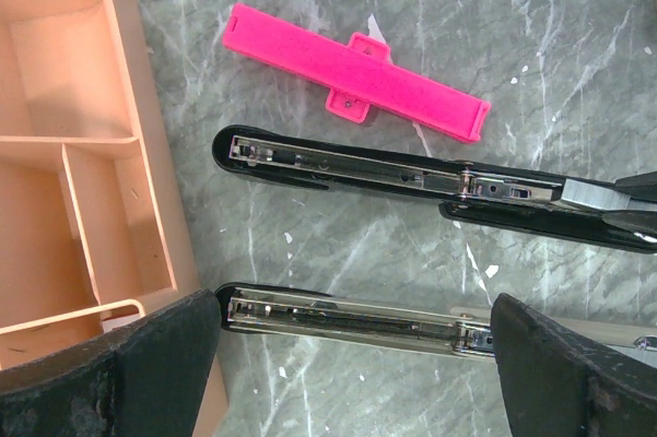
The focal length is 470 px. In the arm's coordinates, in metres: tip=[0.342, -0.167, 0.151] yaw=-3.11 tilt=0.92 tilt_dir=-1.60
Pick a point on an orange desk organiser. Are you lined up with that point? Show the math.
Orange desk organiser: pixel (44, 167)
Spot straight below the gripper: (344, 280)
Error right in the picture ≈ -0.159 m
Error up in the picture ≈ 0.059 m
Picture right, in the arm's axes = (cos(yaw), sin(yaw)) = (cos(-3.11), sin(-3.11)) = (-1.000, -0.032)
Picture up, in the arm's axes = (-sin(yaw), cos(yaw)) = (0.032, -1.000)
Move = error right × picture right + error up × picture up = -0.159 × (-1.000, -0.032) + 0.059 × (0.032, -1.000) = (0.161, -0.054) m
New position = tip + move = (0.342, -0.167) + (0.161, -0.054) = (0.503, -0.221) m
Distance to move = √(0.161² + (-0.054)²) = 0.170 m
Lined up (within 0.02 m)? 0.170 ≥ 0.02, so no
